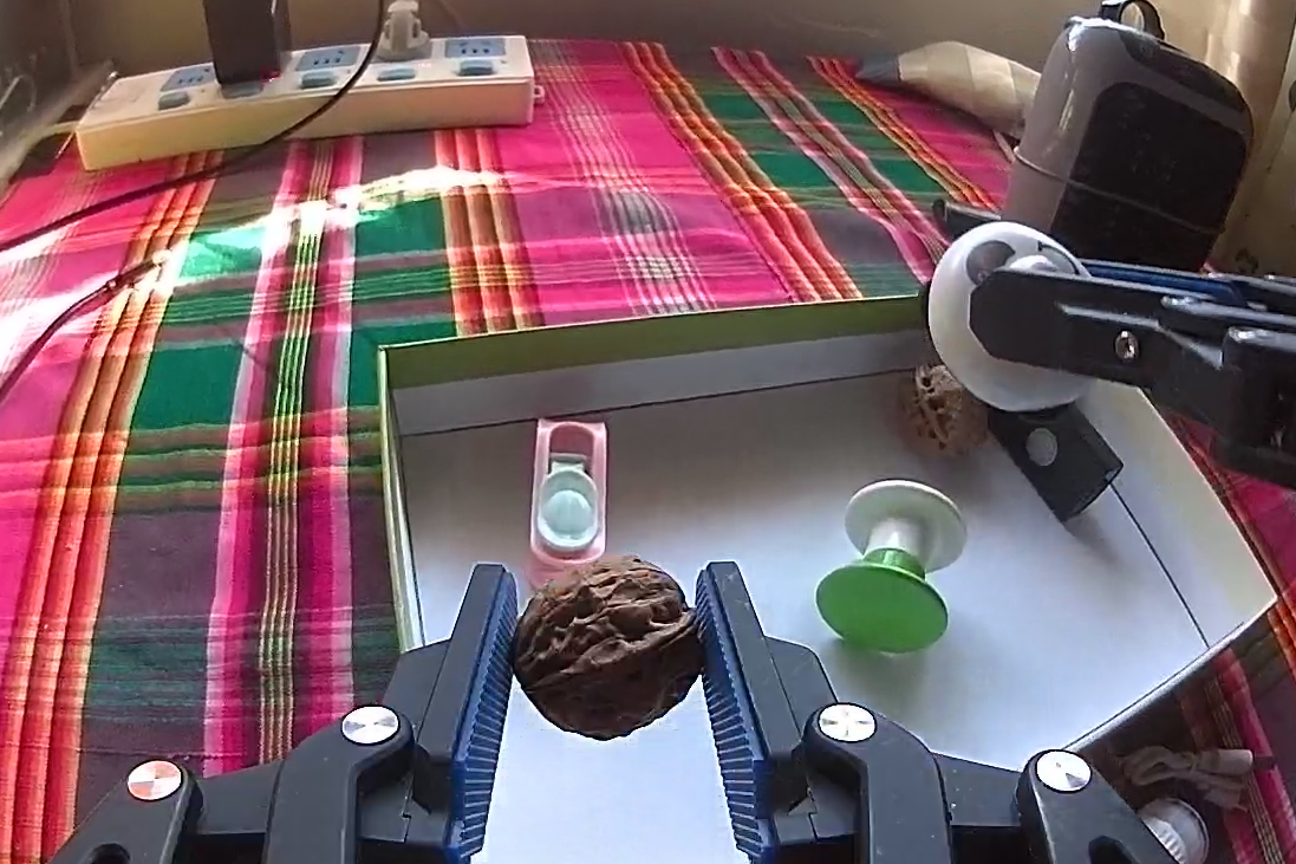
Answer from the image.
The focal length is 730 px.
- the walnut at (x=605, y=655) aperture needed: 2.8 cm
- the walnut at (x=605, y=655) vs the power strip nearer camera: The walnut
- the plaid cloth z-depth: 16.9 cm
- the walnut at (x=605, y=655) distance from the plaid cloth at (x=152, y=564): 14.1 cm
